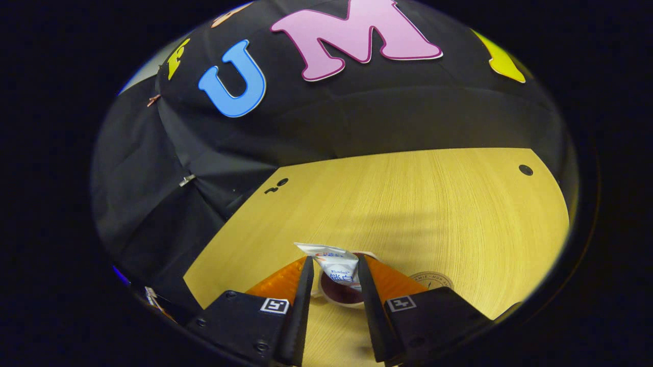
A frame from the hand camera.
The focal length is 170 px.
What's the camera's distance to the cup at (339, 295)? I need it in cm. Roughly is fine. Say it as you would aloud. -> thirteen centimetres
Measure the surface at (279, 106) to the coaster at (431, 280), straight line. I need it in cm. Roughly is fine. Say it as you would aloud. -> sixty-four centimetres
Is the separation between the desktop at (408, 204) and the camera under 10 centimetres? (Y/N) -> N
